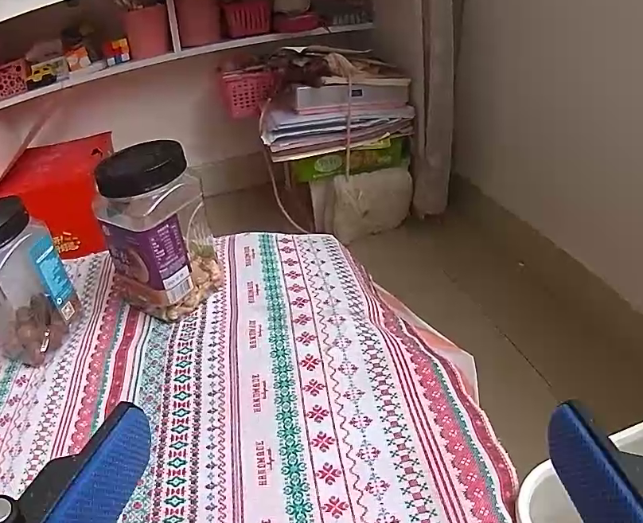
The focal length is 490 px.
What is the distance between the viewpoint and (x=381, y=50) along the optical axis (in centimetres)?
108.9

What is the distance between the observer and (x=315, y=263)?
1.856 feet

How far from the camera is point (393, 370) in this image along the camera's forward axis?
40.9cm

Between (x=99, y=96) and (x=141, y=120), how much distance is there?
0.444 feet

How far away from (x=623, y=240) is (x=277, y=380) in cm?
60.2

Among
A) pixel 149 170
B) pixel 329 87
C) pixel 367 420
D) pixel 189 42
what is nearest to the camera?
pixel 367 420

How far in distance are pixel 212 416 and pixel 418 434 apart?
169 millimetres

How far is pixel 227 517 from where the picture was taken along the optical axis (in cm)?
30.4

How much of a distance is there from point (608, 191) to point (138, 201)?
683 mm

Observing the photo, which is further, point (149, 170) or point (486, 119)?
point (486, 119)

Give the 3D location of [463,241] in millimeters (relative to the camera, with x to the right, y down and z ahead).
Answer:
(312, -45, 1050)

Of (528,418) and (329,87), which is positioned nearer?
(528,418)

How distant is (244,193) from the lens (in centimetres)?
134.1

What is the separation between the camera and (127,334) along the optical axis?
48.5 cm

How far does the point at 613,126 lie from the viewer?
2.121 feet

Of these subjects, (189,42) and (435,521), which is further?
(189,42)

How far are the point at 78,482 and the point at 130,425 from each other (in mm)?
23

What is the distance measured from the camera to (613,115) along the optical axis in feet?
2.091

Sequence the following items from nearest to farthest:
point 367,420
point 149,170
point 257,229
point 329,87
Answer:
point 367,420 → point 149,170 → point 329,87 → point 257,229

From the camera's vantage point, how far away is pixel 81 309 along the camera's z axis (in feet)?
1.668

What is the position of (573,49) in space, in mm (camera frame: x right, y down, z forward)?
(411, -355, 681)

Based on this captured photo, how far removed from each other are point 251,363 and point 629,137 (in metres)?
0.625

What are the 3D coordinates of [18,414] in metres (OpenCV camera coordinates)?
(-0.298, 0.146, 0.396)
